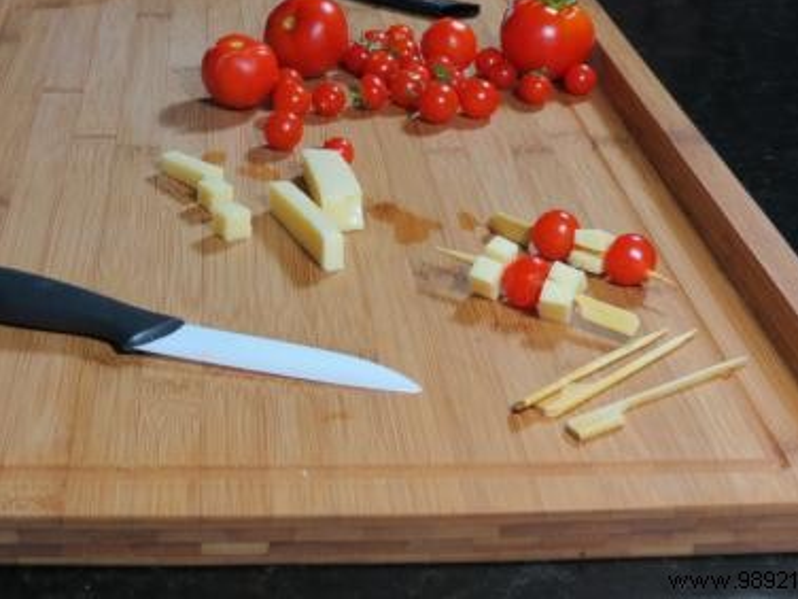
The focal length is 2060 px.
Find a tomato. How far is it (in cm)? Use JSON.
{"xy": [548, 30], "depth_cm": 119.2}
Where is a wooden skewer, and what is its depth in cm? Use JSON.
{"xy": [642, 398], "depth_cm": 91.2}
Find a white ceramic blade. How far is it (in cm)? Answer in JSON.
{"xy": [276, 357], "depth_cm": 92.7}
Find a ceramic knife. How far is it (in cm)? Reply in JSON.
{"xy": [126, 326], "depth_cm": 93.5}
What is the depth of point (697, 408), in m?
0.913
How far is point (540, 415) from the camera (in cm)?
90.7
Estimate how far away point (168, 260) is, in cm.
101.7
